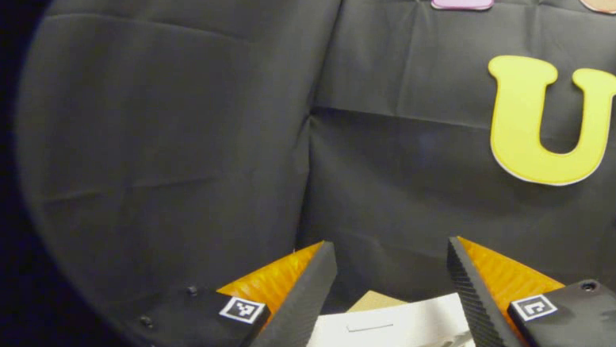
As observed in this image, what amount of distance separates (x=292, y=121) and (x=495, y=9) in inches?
27.17

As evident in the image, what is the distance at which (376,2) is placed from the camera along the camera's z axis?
618 mm

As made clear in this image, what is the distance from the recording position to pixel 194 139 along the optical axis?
1.900ft

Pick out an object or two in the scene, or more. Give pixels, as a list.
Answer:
- lid [380, 337]

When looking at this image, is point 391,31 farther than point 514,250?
Yes

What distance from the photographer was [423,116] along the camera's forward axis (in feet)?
1.850

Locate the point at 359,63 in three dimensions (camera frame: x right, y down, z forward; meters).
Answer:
(0.137, -0.363, 0.666)

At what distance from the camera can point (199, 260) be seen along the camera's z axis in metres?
0.649

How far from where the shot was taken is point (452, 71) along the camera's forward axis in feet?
1.636

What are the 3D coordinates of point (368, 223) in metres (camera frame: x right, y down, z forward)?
(0.164, 0.166, 0.701)

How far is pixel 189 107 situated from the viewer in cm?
54.7

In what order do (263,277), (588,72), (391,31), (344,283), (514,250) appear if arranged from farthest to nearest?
(344,283), (391,31), (514,250), (588,72), (263,277)

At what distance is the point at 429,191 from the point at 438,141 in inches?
5.80

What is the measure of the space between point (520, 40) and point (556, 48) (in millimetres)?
104

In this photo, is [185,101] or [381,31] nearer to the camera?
[185,101]

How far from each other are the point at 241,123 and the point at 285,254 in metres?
0.494

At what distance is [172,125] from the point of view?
53.5 centimetres

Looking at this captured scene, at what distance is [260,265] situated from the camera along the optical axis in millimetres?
777
